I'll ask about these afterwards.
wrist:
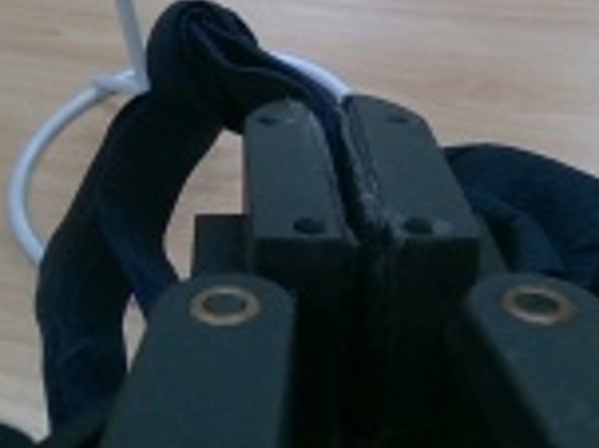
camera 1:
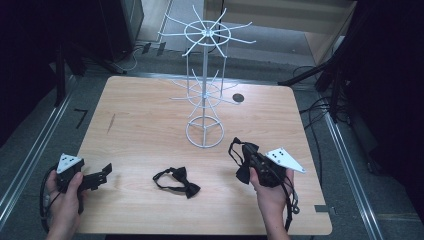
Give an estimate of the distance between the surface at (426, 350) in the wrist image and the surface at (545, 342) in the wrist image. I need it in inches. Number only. 0.6
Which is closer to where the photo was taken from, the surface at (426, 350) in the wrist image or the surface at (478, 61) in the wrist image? surface at (426, 350) in the wrist image
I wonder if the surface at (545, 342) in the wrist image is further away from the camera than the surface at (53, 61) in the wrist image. no
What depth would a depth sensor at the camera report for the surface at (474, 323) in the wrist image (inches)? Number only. 2.9
